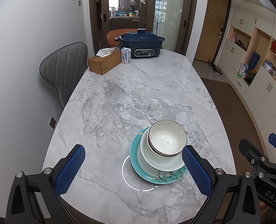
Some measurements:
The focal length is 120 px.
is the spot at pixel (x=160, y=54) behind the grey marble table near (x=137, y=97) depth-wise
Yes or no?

Yes

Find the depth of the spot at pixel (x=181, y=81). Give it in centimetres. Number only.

68.2

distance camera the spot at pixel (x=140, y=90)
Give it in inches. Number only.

23.7

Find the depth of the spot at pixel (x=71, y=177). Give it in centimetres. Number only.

7.7

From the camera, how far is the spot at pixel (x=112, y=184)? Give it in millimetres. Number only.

319

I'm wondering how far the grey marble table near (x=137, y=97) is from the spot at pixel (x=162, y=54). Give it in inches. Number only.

23.4

